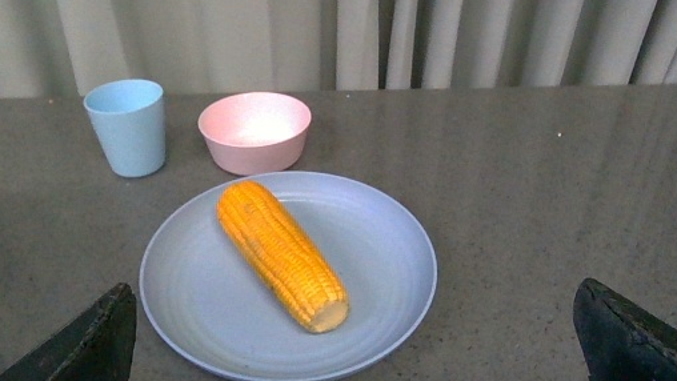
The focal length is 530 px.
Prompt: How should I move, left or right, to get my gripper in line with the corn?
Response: For the corn, it's left.

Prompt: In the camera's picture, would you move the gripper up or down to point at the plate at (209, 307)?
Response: Down from the camera's view.

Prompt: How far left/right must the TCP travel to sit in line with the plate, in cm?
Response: From here, 8 centimeters left.

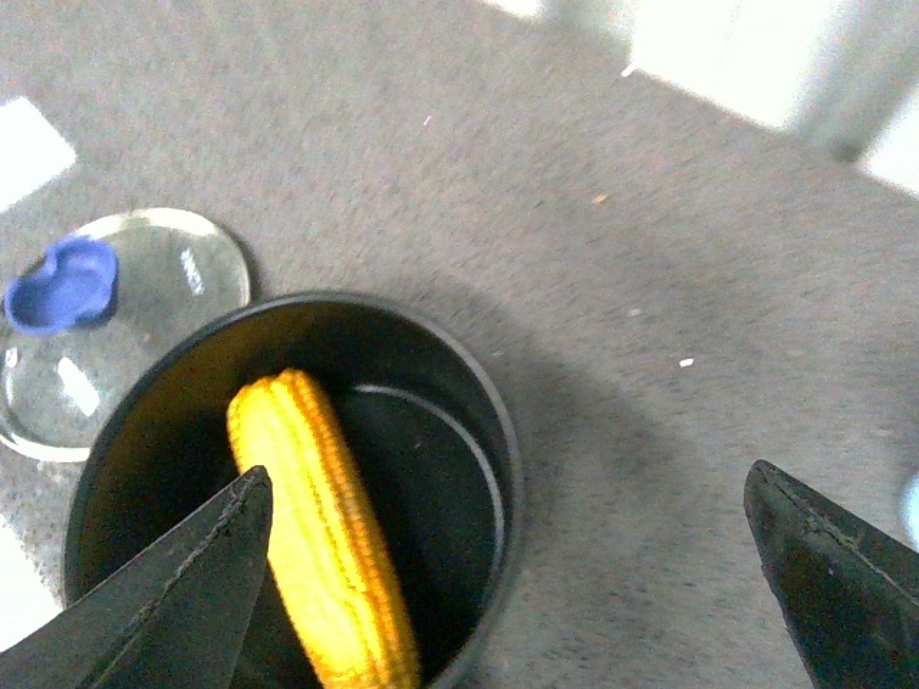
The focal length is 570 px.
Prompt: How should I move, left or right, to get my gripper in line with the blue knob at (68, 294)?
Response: For the blue knob at (68, 294), it's left.

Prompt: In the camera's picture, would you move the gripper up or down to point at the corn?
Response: Down from the camera's view.

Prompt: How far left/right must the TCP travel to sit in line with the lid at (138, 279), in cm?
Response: From here, 21 centimeters left.

